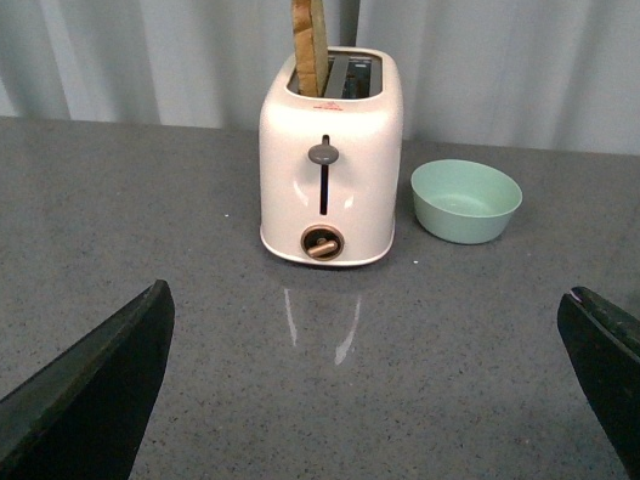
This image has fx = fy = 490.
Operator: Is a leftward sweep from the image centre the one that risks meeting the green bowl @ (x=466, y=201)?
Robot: no
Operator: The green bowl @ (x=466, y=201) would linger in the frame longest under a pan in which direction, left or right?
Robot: right
